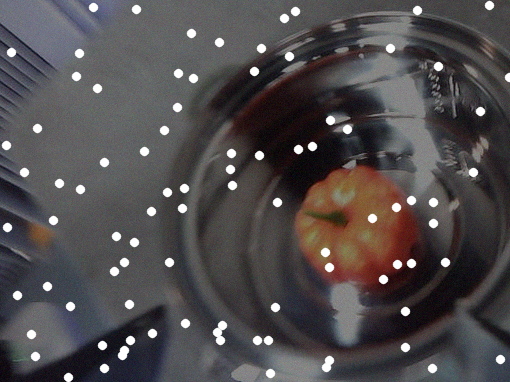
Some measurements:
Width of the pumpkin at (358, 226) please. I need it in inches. 3.0
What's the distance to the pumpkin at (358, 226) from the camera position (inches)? 11.4
